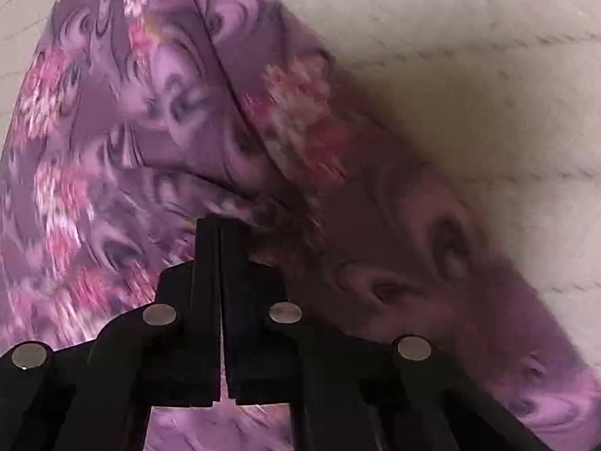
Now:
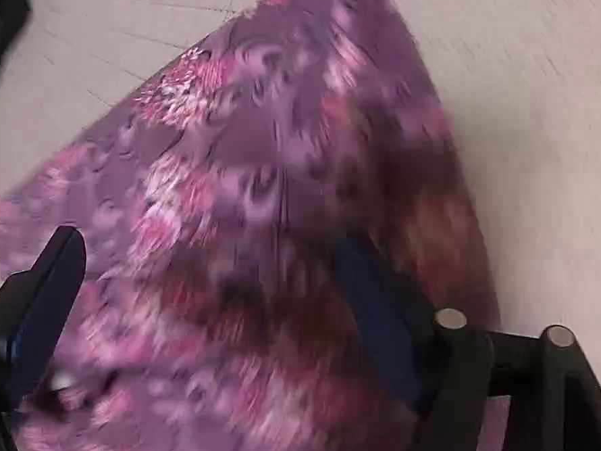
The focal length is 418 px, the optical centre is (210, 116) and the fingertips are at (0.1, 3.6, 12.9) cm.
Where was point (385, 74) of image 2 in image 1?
out of view
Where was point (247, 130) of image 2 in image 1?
[91, 103]
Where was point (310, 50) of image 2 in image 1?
out of view
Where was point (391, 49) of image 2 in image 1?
out of view
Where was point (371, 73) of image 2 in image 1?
out of view
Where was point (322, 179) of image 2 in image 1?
[159, 110]
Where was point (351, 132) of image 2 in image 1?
[167, 48]
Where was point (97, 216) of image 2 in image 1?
[29, 258]
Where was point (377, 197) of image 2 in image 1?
[224, 102]
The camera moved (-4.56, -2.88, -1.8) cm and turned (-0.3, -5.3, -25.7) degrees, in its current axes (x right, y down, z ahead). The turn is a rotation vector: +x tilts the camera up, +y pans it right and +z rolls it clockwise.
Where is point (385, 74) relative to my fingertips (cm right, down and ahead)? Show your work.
Same point in image 1: out of view, so can't triangulate
Depth ~ 16.0 cm
Right of the camera ~ 7.2 cm
Down from the camera ~ -1.7 cm
Offset = (right, down, depth) - fingertips = (7.2, -1.7, 16.0) - (0.1, 3.6, 12.9) = (7.1, -5.3, 3.1) cm
If I closed now, would that point be between the fingertips? no
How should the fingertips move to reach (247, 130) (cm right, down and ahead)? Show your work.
Same point in image 1: (91, 103)
Lens distortion: small
With the camera's turn undone = (91, 103) rotated by (0.3, 5.3, 25.7) degrees = (148, 60)
Shift in x = 148 - 247 = -99 px
Pixels from centre = 148 - 210 = -62 px
Depth = (focal length * move right - pixels from centre * move ahead) / shift = (418 * (-4.56) - (-62) * (-1.8)) / (-99) = (-1906.08 - 111.6) / (-99) = -2017.68 / (-99) = 20.4 cm
Right of the camera = (x - centre x) * depth / focal length = (247 - 210) * 20.4 / 418 = 1.8 cm
Down from the camera = (y - centre y) * depth / focal length = (130 - 116) * 20.4 / 418 = 0.7 cm
Offset = (right, down, depth) - fingertips = (1.8, 0.7, 20.4) - (0.1, 3.6, 12.9) = (1.7, -2.9, 7.5) cm
If I closed now, would that point be between the fingertips? no
